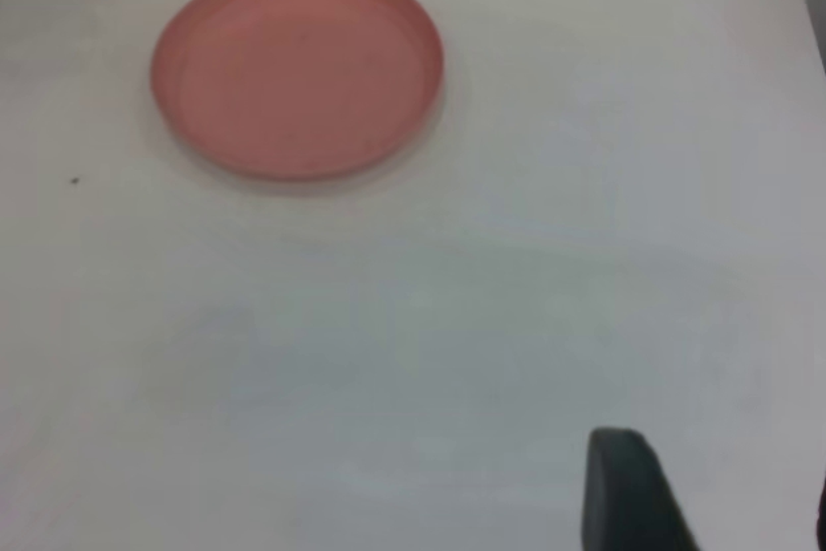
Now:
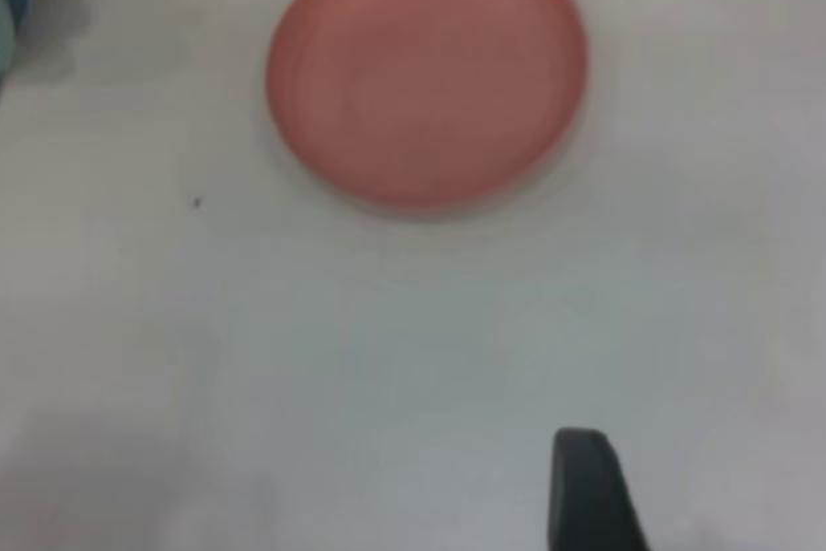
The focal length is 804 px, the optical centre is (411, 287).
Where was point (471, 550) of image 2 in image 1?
[344, 470]
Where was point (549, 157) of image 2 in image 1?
[412, 146]
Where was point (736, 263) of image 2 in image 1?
[572, 226]
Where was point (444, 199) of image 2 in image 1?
[319, 176]
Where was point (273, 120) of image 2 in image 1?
[158, 108]
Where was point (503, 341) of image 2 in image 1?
[373, 291]
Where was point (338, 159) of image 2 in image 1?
[220, 144]
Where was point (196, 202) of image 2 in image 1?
[74, 180]
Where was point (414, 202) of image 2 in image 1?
[290, 178]
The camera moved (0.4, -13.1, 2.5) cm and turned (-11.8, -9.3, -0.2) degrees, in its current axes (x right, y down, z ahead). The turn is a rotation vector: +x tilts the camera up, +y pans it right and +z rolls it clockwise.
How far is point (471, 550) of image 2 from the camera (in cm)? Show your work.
Same point in image 1: (344, 470)
Lens distortion: small
Without the rotation = (344, 470) rotated by (11.8, 9.3, 0.2) degrees = (475, 301)
Shift in y = 301 − 550 = -249 px
Pixels from centre = 301 − 287 = 14 px
Depth = (focal length × move down − pixels from centre × move ahead) / shift = (804 × (-13.1) − 14 × 2.5) / (-249) = (-10532.4 − 35) / (-249) = -10567.4 / (-249) = 42.4 cm
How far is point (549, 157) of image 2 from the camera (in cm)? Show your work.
Same point in image 1: (412, 146)
Lens distortion: small
Without the rotation = (412, 146) rotated by (11.8, 9.3, 0.2) degrees = (549, -37)
Shift in y = -37 − 157 = -194 px
Pixels from centre = -37 − 287 = -324 px
Depth = (focal length × move down − pixels from centre × move ahead) / shift = (804 × (-13.1) − (-324) × 2.5) / (-194) = (-10532.4 − (-810)) / (-194) = -9722.4 / (-194) = 50.1 cm
